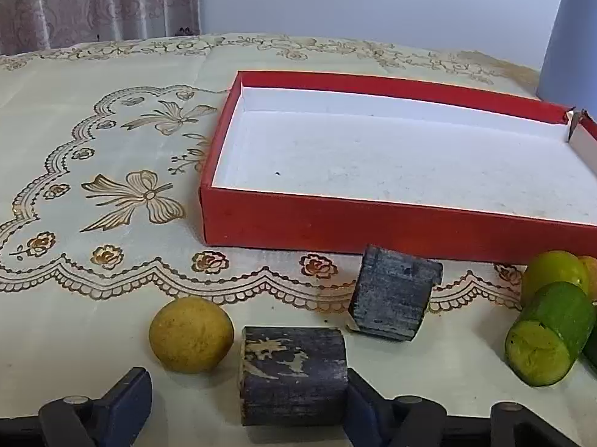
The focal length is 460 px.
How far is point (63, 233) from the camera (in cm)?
24.3
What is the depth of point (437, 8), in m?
0.979
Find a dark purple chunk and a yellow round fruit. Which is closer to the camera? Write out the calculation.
Dark purple chunk: at (294, 378), depth ≈ 13.1 cm
Yellow round fruit: at (190, 334), depth ≈ 16.2 cm
Depths: 13.1 < 16.2
Closer to the camera: dark purple chunk
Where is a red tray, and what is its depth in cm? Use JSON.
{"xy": [430, 229], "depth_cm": 20.8}
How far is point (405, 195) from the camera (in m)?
0.268
